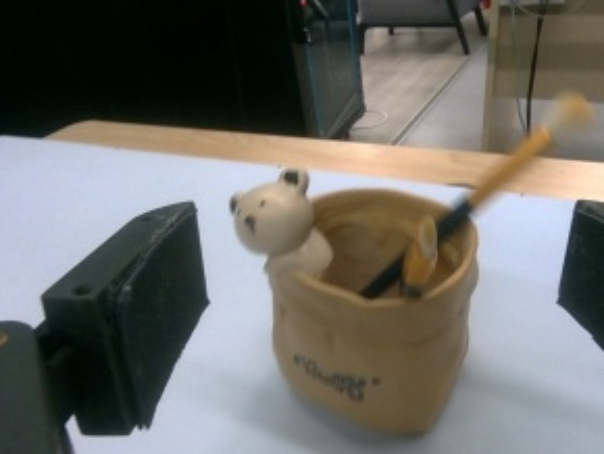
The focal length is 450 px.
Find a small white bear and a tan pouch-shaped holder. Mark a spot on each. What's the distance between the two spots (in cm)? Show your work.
Small white bear: pixel (273, 213), depth ≈ 14.8 cm
Tan pouch-shaped holder: pixel (369, 352), depth ≈ 15.4 cm
Gap across the image ≈ 5.7 cm
Depth gap = 15.4 - 14.8 = 0.6 cm
Total distance = sqrt(gap across the image^2 + depth gap^2) = sqrt(5.7^2 + 0.6^2) = 5.7 cm
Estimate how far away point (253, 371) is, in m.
0.220
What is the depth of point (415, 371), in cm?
16.0
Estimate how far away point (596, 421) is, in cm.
18.0
